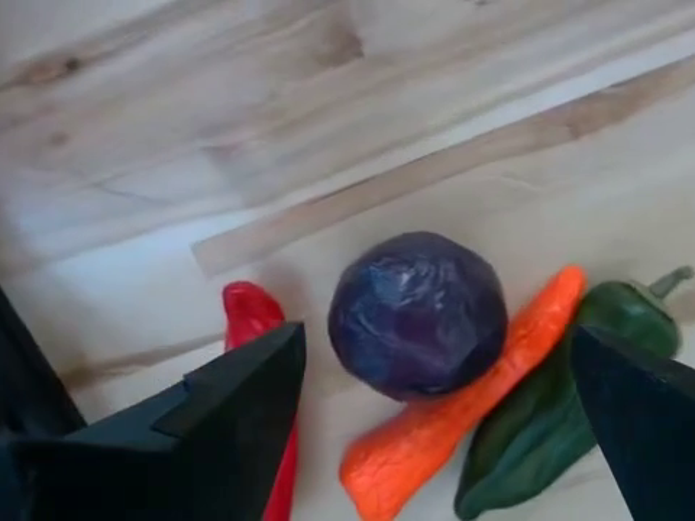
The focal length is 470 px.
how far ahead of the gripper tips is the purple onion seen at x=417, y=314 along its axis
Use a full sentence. The approach-axis offset between the TCP and the purple onion seen at x=417, y=314 is 47mm.
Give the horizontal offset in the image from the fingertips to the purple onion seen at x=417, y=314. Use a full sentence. The off-center distance of the purple onion seen at x=417, y=314 from the gripper centerline is 6mm left.
